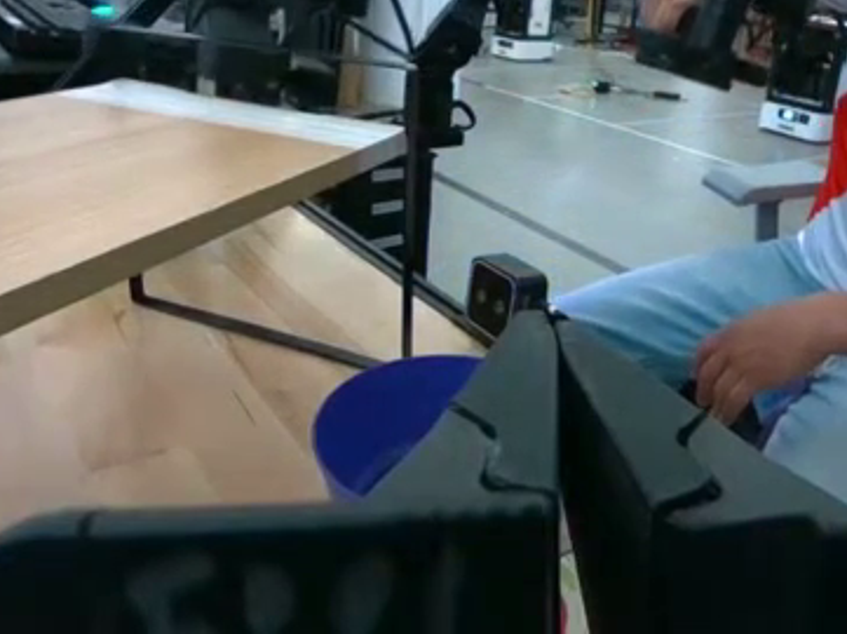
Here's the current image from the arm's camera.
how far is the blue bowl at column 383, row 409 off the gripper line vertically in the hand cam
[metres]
down by 0.143
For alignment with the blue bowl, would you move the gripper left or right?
left
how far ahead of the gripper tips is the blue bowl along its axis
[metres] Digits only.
0.197
